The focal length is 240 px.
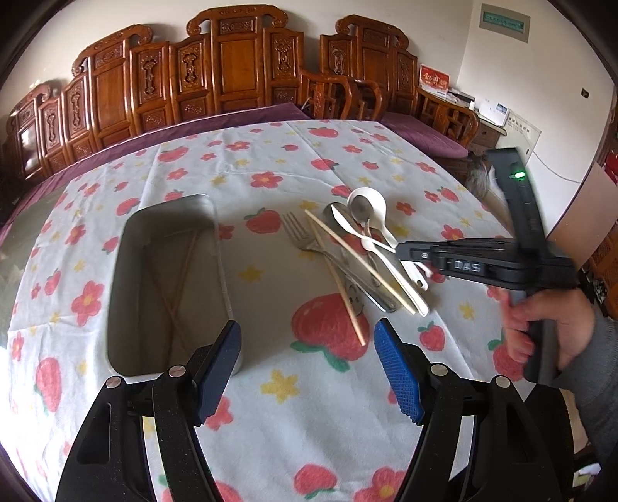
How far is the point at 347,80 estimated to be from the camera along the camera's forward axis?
0.638 metres

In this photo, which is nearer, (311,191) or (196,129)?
(311,191)

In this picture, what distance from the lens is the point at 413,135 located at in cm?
89.3

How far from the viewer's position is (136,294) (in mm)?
223

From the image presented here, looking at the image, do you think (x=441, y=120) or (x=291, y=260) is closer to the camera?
(x=291, y=260)

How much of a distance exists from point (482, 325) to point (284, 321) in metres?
0.251

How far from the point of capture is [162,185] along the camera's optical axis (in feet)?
1.206

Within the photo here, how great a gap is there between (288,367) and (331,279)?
0.366 feet

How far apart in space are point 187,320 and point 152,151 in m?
0.514

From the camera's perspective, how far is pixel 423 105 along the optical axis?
1.190m

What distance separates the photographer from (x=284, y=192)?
0.368 m

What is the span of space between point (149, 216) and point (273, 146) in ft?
1.070

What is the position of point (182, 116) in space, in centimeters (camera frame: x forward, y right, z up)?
(92.2, -64.4, 74.7)

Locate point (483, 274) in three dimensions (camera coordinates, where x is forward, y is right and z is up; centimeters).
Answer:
(13.6, 12.4, -0.9)

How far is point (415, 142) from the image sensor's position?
857mm

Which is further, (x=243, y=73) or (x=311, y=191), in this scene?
(x=243, y=73)

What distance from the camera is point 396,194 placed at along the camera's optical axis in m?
0.396
